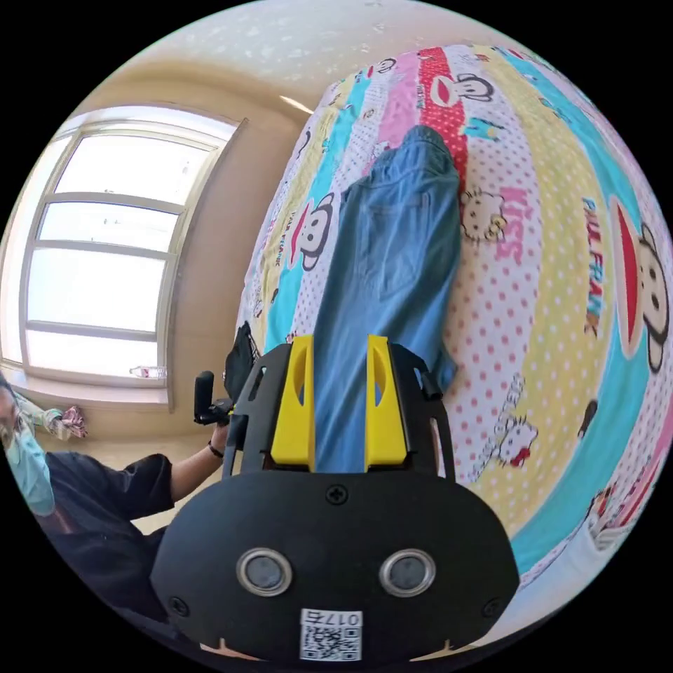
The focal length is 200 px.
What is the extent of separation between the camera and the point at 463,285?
0.20 m

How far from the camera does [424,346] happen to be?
217mm

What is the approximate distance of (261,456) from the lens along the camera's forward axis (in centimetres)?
6.0

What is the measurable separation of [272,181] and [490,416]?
1416mm

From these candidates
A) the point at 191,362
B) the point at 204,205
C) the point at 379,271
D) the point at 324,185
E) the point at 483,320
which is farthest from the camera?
the point at 191,362

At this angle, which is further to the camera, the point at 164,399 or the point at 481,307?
the point at 164,399

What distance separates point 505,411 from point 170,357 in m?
1.47

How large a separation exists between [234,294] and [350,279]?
1034 mm

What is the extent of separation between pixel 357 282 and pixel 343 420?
8.67 inches

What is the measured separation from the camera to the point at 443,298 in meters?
0.21

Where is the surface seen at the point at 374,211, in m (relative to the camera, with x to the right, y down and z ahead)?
(0.069, -0.220, 0.277)

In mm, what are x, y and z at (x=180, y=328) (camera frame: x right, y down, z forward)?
(-919, -101, 979)

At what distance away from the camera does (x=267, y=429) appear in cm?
6.8

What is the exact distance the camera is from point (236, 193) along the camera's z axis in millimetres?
848

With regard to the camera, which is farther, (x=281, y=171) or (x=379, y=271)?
(x=281, y=171)

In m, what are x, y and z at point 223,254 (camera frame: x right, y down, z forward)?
(-0.630, -0.522, 0.971)

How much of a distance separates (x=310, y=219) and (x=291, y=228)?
8.7 cm

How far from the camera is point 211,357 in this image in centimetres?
115.4

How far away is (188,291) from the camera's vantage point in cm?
93.7

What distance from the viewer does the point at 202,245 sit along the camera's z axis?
2.873 feet

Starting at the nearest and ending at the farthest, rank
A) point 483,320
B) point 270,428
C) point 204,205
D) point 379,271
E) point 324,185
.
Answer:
1. point 270,428
2. point 483,320
3. point 379,271
4. point 324,185
5. point 204,205

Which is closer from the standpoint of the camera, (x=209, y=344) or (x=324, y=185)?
(x=324, y=185)

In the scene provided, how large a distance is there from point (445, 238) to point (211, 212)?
1185mm
